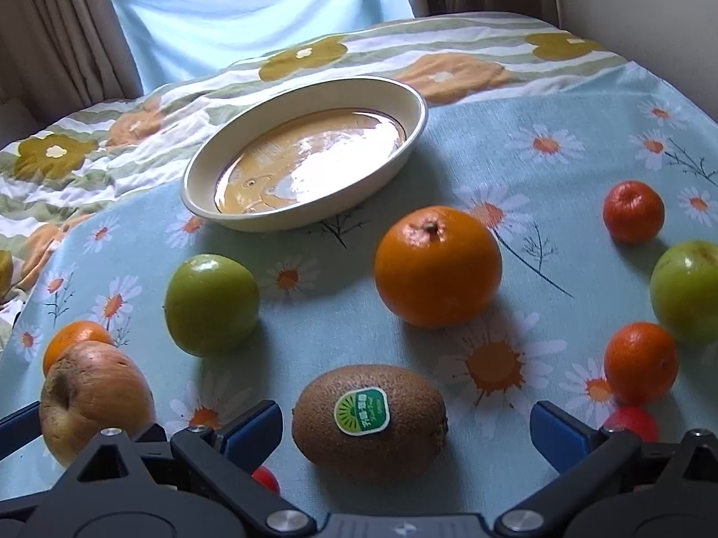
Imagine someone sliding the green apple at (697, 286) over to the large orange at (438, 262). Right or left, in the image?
left
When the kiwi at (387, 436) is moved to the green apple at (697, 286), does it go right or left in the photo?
right
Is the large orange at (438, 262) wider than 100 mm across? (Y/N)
N
